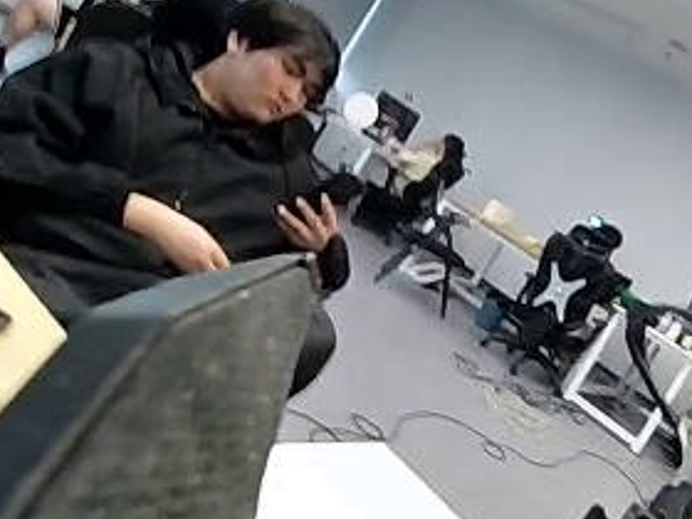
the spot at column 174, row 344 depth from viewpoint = 3 in
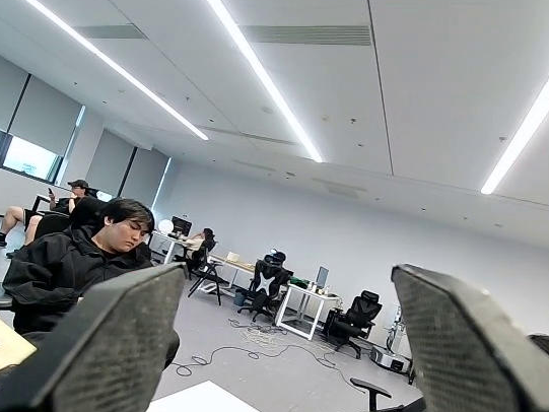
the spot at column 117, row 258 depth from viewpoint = 51 in
